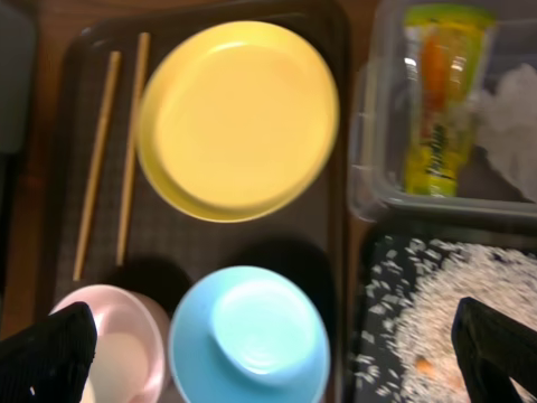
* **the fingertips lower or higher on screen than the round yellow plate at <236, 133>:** lower
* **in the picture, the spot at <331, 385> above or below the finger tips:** below
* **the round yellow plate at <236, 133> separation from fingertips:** 0.259m
